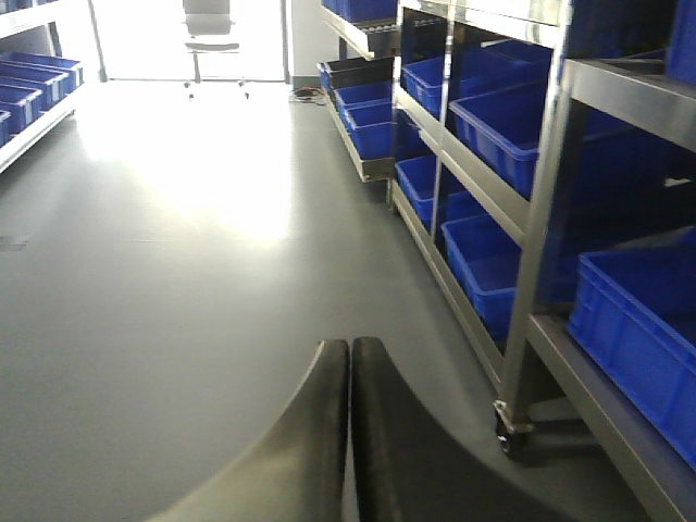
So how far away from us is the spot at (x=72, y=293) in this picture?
Approximately 188.6 cm
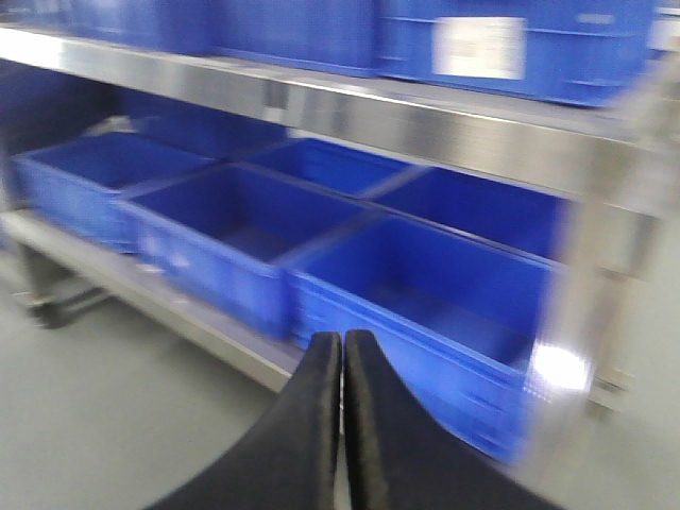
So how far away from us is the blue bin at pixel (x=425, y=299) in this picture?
Approximately 116.4 cm
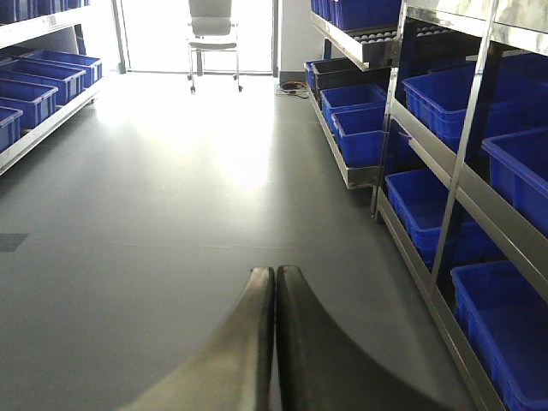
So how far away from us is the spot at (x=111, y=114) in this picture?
Approximately 349.5 cm
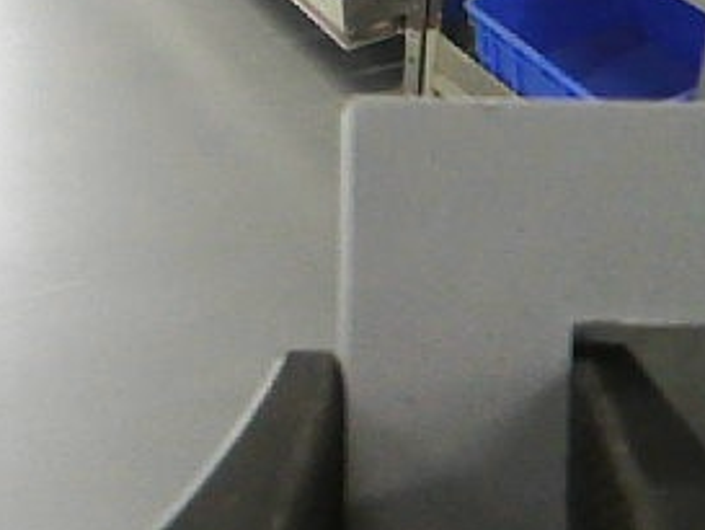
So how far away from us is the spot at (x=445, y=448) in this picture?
Approximately 11.6 cm
